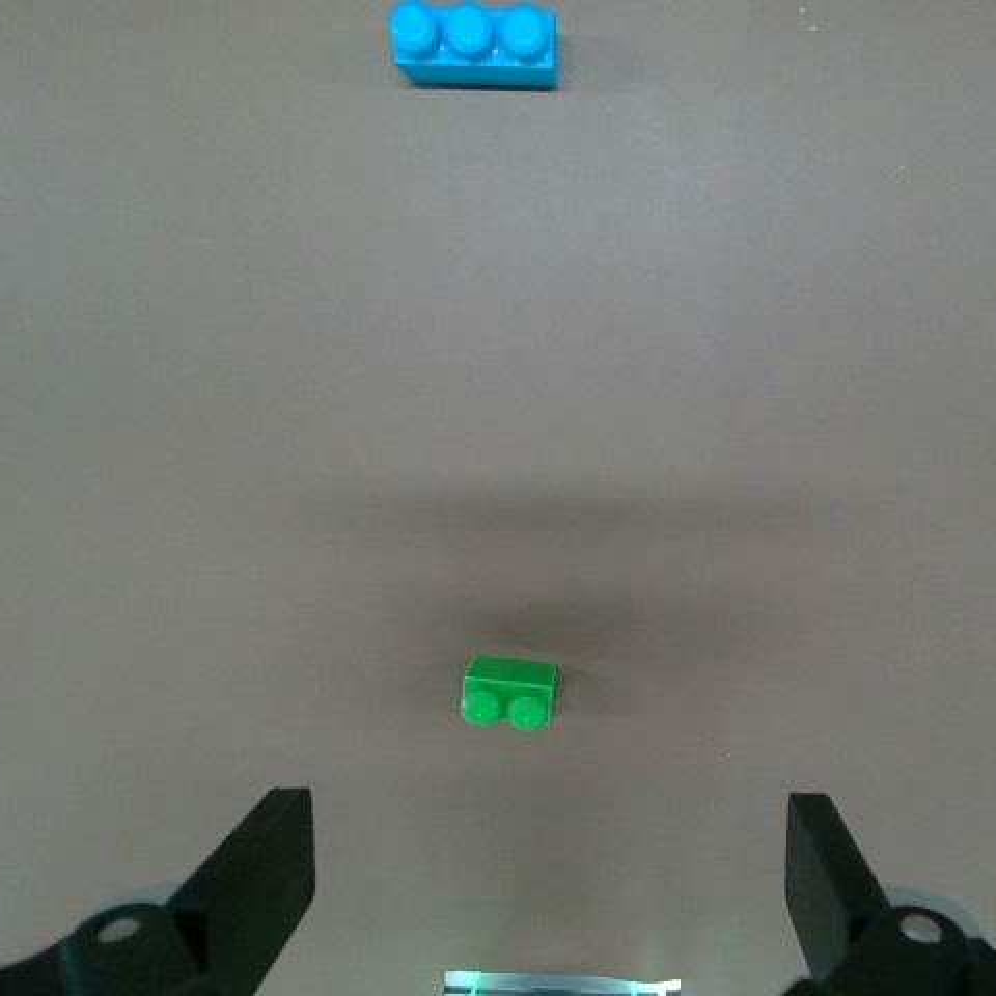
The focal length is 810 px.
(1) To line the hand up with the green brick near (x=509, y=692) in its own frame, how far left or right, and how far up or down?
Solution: You'd move 5.6 centimetres left and 10.1 centimetres down.
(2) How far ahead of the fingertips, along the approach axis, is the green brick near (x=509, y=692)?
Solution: 38.9 centimetres ahead.
